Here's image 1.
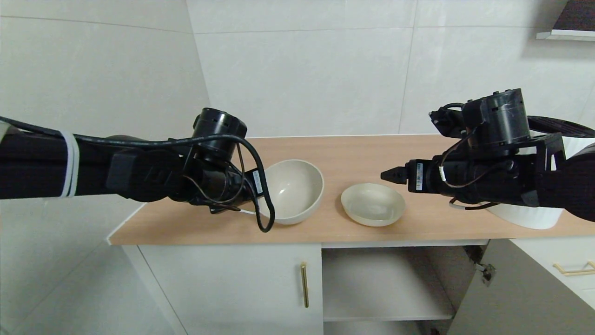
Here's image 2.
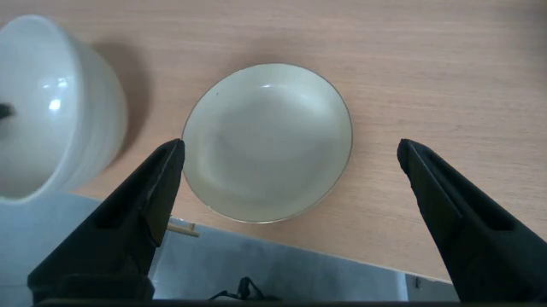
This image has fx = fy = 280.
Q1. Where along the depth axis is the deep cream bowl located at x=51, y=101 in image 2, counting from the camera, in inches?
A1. 12.1

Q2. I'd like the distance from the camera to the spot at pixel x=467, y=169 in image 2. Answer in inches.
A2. 8.6

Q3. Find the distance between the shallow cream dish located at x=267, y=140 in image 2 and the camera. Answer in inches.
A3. 10.4

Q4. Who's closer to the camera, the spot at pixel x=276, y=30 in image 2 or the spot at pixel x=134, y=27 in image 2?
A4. spot at pixel x=276, y=30 in image 2

